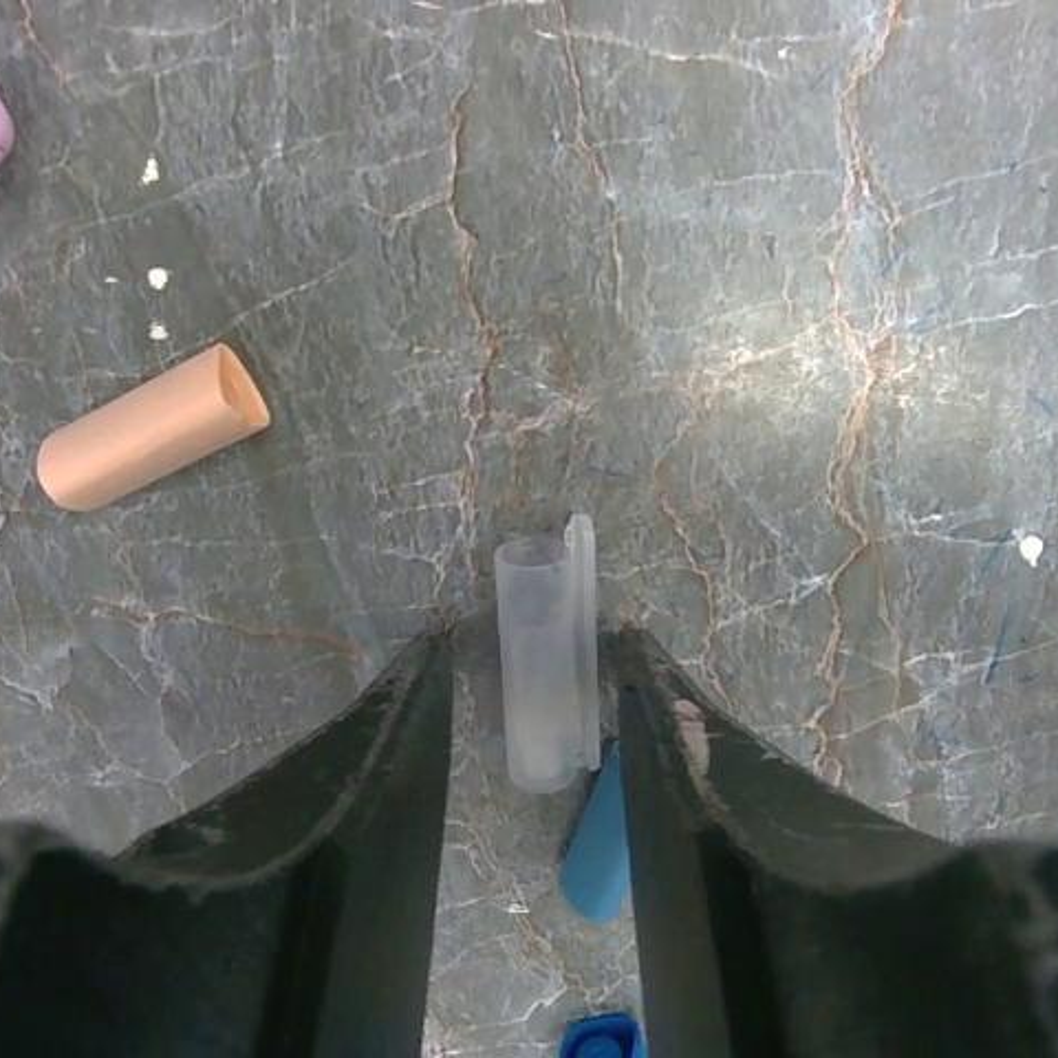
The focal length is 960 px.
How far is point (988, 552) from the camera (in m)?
0.144
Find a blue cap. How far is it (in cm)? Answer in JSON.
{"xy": [598, 840], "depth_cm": 15.8}
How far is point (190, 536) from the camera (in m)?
0.144
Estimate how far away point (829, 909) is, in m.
0.043
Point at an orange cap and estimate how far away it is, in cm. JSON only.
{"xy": [150, 426], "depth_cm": 12.8}
